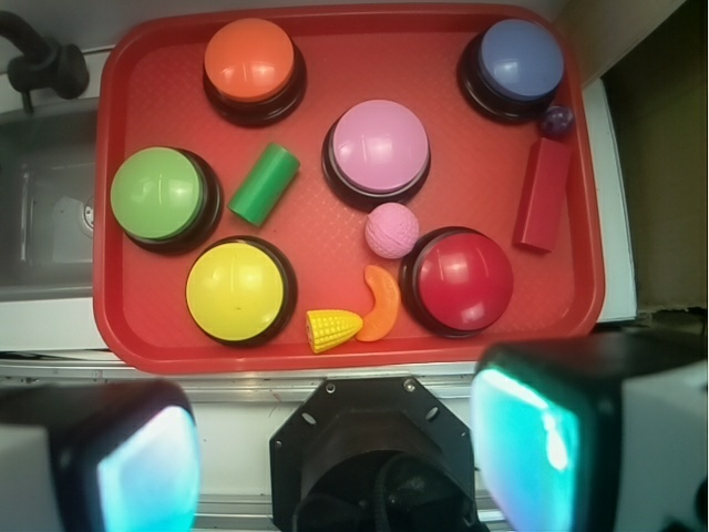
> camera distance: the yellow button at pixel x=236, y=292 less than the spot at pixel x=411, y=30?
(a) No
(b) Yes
(b) Yes
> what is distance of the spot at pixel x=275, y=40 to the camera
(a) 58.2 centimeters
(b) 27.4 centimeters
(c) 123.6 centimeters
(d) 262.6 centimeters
(b) 27.4 centimeters
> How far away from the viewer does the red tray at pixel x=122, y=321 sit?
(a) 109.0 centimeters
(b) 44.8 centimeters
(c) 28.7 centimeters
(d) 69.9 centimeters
(c) 28.7 centimeters
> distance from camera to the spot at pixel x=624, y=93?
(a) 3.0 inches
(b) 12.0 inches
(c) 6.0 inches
(b) 12.0 inches
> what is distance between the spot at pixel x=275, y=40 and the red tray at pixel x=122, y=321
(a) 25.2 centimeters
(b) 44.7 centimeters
(a) 25.2 centimeters
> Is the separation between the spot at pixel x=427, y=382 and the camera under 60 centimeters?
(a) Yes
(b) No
(a) Yes
